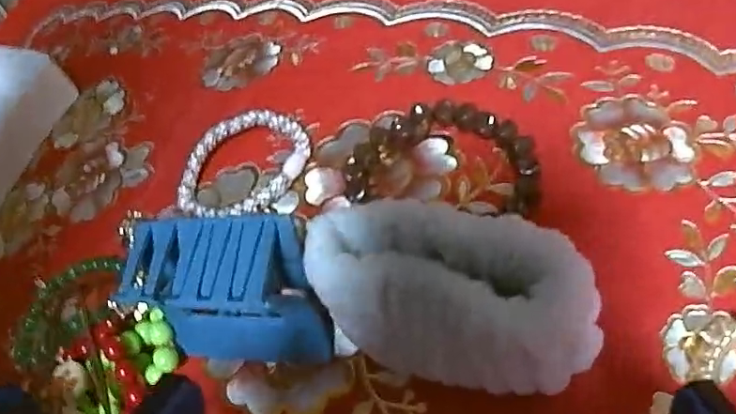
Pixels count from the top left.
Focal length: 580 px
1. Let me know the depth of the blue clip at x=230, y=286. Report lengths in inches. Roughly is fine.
6
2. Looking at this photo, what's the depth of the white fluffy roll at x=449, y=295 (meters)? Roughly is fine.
0.14
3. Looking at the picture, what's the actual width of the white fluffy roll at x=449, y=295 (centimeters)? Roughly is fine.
5
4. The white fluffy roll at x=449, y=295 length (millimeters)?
79
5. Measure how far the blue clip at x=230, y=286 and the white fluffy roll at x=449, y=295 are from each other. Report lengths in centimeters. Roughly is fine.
6
